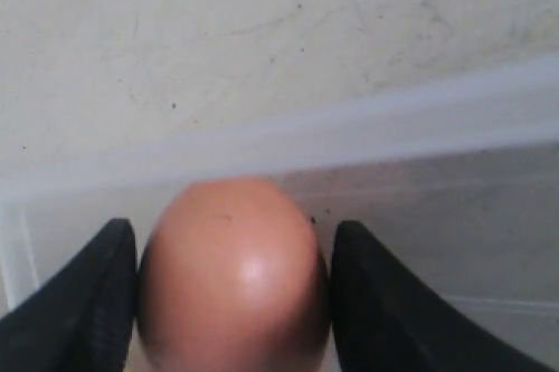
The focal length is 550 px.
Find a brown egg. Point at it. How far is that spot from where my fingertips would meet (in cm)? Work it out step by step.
Where the fingertips would meet: at (237, 258), depth ≈ 12.0 cm
Brown egg: at (233, 323), depth ≈ 9.9 cm
Ahead = object depth - fingertip depth = 9.9 - 12.0 = -2.1 cm
Right of the fingertips ≈ -0.1 cm
Down from the fingertips ≈ 0.6 cm
Total distance = sqrt(ahead^2 + right^2 + down^2) = sqrt((-2.1)^2 + (-0.1)^2 + 0.6^2) = 2.2 cm
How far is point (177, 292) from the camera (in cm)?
10.3
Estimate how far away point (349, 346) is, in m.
0.105
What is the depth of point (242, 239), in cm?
10.4
